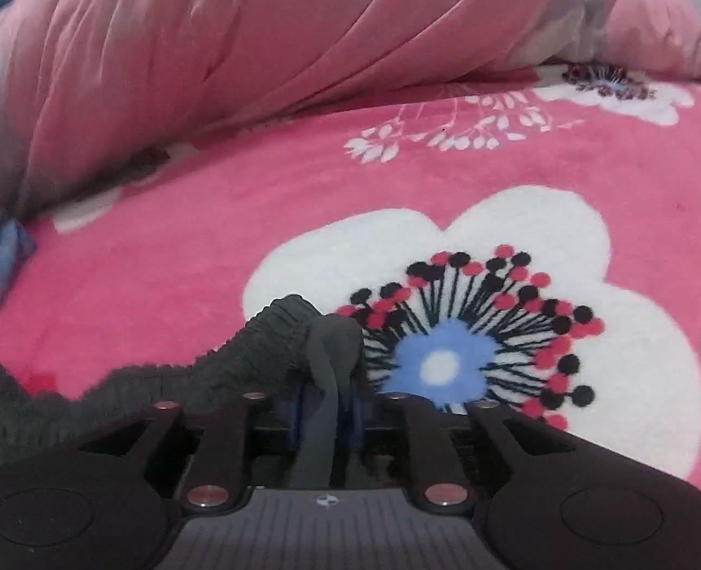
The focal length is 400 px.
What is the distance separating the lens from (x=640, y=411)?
116mm

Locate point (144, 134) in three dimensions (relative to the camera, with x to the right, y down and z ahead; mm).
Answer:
(-208, -153, 358)

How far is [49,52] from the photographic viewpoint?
251 millimetres

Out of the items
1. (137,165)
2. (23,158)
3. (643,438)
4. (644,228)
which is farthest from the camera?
(137,165)

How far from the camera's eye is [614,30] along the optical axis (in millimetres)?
326

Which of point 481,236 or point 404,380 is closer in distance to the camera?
point 404,380

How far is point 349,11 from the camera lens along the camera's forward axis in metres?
0.277

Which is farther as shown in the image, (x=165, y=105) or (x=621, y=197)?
(x=165, y=105)

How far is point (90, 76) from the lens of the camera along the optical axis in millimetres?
271

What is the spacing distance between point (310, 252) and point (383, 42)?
0.212 meters

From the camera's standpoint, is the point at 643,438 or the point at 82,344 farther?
the point at 82,344

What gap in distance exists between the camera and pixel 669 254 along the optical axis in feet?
0.543

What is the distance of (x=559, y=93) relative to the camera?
0.336 m

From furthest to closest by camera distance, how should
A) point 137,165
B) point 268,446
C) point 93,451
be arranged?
1. point 137,165
2. point 268,446
3. point 93,451

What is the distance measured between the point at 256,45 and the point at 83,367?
277mm

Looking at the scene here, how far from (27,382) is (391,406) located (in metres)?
0.233

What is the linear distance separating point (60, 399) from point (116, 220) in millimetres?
219

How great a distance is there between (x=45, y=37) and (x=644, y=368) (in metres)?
0.483

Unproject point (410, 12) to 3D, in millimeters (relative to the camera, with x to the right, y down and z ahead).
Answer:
(52, -225, 283)

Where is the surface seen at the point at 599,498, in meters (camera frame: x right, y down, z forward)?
(0.040, 0.034, 0.049)

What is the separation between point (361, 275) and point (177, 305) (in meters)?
0.104

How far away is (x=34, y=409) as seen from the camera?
14.7 centimetres

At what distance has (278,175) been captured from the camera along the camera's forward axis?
29.7 centimetres
